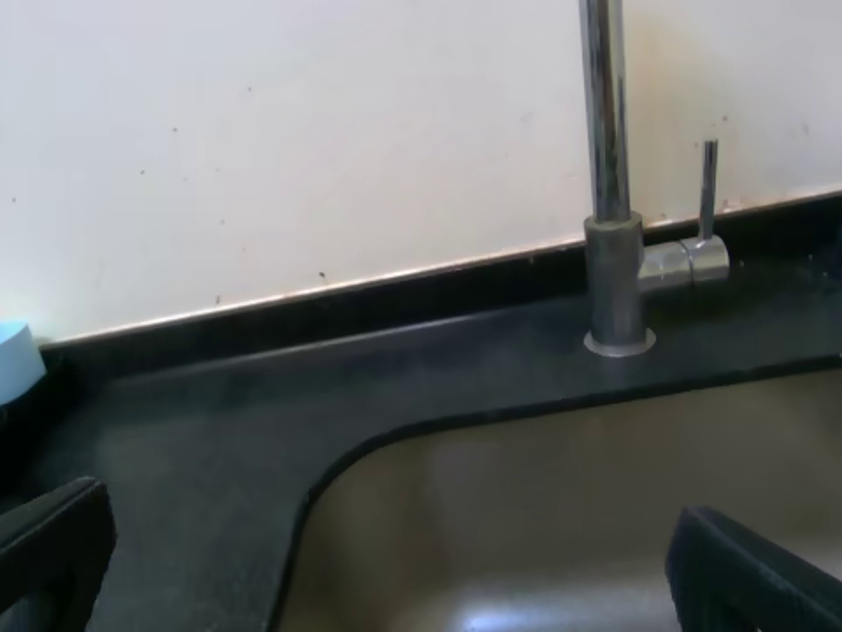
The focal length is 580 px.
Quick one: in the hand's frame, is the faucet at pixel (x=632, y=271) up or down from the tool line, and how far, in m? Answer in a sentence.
The gripper's vertical error to the faucet at pixel (x=632, y=271), expressed in its own frame, is 0.072 m down.

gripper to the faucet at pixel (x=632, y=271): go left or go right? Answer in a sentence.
In this image, the faucet at pixel (x=632, y=271) sits on the gripper's right.

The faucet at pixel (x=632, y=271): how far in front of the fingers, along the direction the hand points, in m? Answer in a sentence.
Along the tool axis, the faucet at pixel (x=632, y=271) sits beyond the tool tip by 0.279 m.

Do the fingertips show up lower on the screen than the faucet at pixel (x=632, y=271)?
Yes.

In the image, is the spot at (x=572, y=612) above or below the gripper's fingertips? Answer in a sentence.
The spot at (x=572, y=612) appears below the gripper's fingertips in the image.

